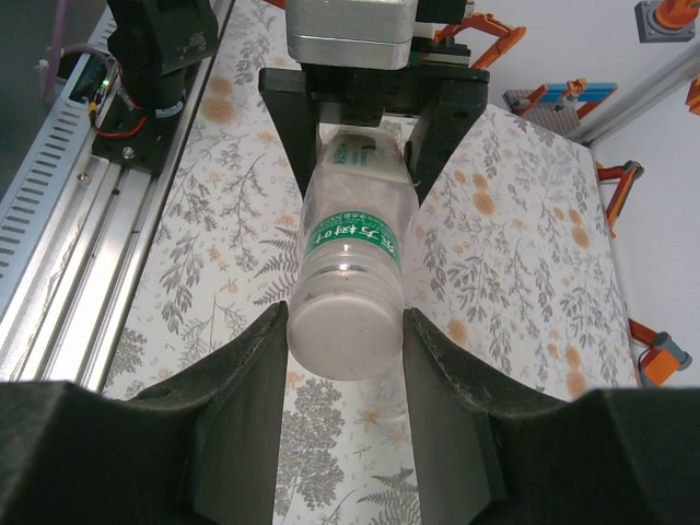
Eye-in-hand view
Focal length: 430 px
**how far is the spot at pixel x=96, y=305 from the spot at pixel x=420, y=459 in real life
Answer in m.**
0.382 metres

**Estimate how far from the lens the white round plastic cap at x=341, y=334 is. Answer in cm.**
14.0 centimetres

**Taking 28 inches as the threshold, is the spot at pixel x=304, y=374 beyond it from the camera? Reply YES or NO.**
NO

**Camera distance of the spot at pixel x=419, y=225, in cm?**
59.3 centimetres

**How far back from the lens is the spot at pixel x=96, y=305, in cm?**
39.7 centimetres

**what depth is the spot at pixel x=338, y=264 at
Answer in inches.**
5.9 inches

